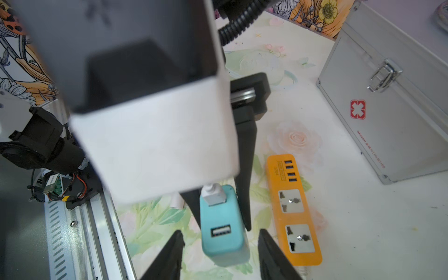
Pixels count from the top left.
The gripper is lined up with the teal charger block once it moves 0.001 m right and 0.005 m up.
The forward distance from the fingertips along the gripper's axis to the orange power strip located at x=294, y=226 is 0.097 m.
Relative to the jaws, the side-to-side position of the orange power strip is 0.110 m right.
